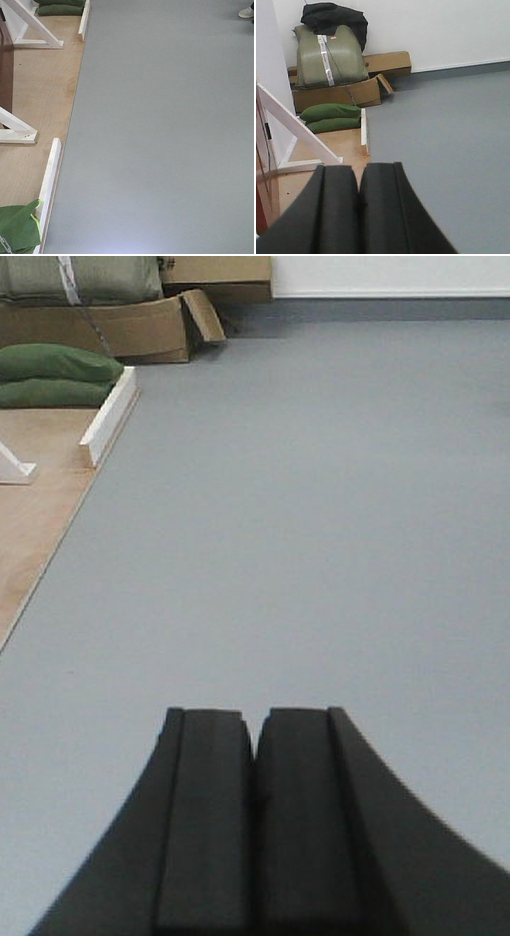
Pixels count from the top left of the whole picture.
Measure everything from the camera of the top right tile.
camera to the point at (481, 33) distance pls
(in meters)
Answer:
3.381 meters
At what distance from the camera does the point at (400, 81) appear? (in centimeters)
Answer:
354.8 centimeters
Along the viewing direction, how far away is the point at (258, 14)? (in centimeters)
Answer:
191.7 centimeters
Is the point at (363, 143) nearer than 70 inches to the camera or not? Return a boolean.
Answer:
false
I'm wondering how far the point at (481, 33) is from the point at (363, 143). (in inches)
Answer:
77.6 inches
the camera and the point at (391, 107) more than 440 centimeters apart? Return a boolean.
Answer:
false
